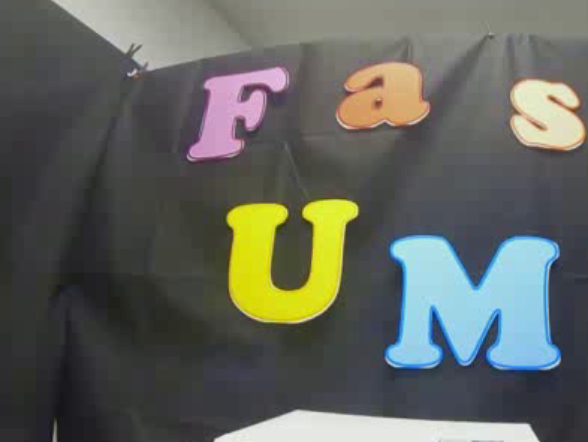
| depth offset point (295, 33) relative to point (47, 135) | 1.50 metres |
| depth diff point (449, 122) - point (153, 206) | -0.17 metres |
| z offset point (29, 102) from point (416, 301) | 0.28 metres |
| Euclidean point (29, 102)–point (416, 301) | 1.19 metres |
